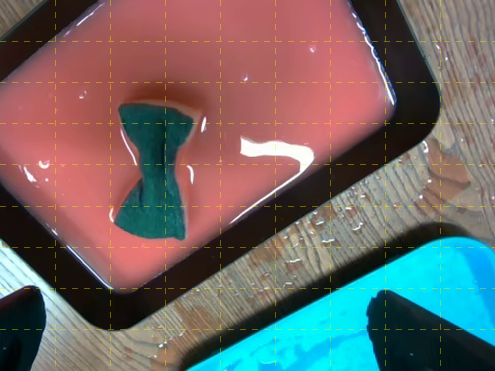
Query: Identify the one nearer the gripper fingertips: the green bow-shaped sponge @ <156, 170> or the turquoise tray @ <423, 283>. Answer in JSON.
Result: {"estimate": "green bow-shaped sponge"}
